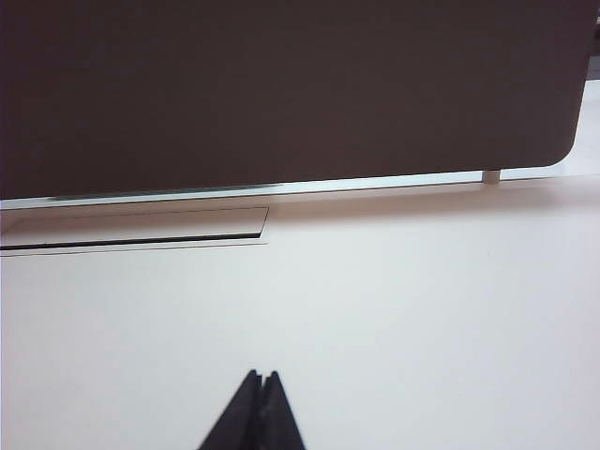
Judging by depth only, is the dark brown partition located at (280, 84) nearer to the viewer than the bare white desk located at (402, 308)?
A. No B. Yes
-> A. No
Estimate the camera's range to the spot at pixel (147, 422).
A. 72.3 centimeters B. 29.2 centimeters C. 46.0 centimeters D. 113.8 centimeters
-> B. 29.2 centimeters
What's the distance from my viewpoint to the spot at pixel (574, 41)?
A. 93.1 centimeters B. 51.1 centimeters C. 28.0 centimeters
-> B. 51.1 centimeters
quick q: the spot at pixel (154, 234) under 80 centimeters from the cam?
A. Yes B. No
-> A. Yes
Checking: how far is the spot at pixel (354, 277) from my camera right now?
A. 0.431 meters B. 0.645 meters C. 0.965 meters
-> A. 0.431 meters
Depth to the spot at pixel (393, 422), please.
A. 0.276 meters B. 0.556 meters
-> A. 0.276 meters
